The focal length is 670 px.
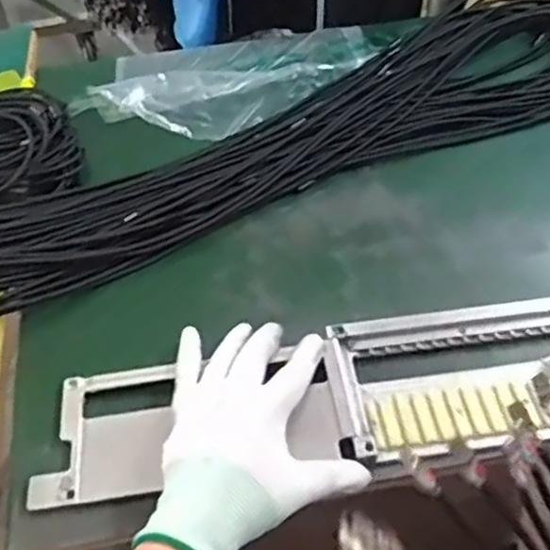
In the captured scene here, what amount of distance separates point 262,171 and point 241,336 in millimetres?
176

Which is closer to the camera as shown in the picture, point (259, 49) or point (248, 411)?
point (248, 411)

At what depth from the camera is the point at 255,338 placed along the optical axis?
504mm

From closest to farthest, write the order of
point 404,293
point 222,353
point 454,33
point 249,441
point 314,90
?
1. point 249,441
2. point 222,353
3. point 404,293
4. point 314,90
5. point 454,33

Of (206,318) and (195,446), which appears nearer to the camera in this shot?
(195,446)

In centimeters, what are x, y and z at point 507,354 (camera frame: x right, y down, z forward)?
(17.3, 5.6, 52.6)

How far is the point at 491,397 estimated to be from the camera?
495mm

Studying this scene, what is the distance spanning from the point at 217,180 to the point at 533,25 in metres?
0.403

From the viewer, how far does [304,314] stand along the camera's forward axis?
21.72 inches

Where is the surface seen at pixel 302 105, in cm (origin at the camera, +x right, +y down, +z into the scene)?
(2.8, -17.2, 66.3)

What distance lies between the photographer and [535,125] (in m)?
0.650

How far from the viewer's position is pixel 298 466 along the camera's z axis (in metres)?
0.442

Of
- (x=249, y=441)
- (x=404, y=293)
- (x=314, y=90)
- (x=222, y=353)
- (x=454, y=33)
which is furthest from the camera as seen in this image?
(x=454, y=33)

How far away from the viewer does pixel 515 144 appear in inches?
25.47

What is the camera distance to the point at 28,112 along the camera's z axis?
1.971ft

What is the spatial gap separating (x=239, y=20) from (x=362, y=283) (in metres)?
0.669

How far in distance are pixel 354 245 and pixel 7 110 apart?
1.120ft

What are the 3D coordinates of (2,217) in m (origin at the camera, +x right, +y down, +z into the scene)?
(-0.231, -0.049, 0.560)

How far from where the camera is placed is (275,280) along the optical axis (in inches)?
22.19

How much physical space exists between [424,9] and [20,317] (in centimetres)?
57.6

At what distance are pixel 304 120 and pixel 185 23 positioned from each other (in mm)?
510

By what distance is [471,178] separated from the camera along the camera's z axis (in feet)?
2.072
